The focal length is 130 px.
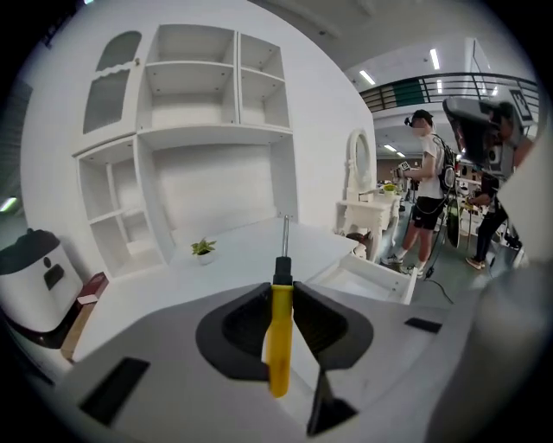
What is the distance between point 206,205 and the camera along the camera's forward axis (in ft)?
2.282

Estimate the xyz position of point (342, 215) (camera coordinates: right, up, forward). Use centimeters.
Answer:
(73.5, 6.4, 143.5)

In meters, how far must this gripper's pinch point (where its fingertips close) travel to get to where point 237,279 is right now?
0.299

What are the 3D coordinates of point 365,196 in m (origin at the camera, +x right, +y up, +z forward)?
(0.866, 0.237, 1.160)

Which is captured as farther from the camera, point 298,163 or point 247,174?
point 298,163

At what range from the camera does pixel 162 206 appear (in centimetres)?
55.8

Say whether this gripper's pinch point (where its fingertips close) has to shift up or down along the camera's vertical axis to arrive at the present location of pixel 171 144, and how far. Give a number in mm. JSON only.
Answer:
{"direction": "up", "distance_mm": 411}

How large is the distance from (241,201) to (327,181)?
0.834 meters

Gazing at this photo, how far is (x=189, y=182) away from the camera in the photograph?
2.043ft

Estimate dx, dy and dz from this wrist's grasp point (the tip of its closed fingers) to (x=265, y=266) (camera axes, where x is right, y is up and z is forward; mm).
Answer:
(-53, -94, 296)

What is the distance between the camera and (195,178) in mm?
635

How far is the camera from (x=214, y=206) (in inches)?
28.46

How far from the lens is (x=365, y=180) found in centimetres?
144.2

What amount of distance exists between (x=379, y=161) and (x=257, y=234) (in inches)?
220.38

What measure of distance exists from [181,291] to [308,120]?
4.295ft

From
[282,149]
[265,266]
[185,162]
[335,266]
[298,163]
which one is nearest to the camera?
[265,266]

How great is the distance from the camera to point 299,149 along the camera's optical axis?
3.041 feet

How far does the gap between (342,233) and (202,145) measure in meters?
1.377

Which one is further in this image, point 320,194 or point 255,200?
point 320,194

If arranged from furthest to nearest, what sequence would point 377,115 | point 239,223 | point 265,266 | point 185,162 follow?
point 377,115 → point 239,223 → point 185,162 → point 265,266

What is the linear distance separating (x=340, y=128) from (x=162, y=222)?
167.6 cm

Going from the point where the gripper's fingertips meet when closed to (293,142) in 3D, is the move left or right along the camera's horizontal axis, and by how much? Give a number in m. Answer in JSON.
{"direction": "right", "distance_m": 0.066}

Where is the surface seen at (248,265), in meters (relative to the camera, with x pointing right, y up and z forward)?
(-0.104, -0.150, 0.417)

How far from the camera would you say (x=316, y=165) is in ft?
3.470

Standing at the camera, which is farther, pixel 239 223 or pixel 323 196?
pixel 323 196

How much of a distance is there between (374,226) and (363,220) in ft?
0.401

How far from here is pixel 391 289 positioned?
1.143ft
